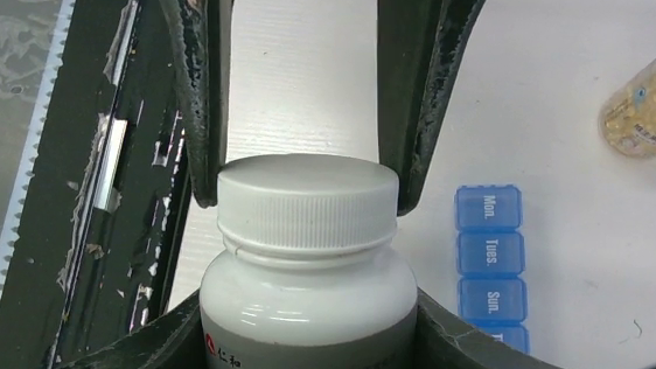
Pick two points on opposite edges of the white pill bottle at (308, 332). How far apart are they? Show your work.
Physical size ≈ 4.4 cm
Edges: (204, 332), (412, 332)
Apparent size = 412 − 204 = 208 px
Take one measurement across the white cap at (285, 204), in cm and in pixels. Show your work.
Physical size ≈ 3.5 cm
Edges: (218, 204), (396, 204)
Apparent size = 396 − 218 = 178 px
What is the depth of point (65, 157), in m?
0.341
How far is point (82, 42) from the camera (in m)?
0.356
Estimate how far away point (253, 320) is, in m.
0.085
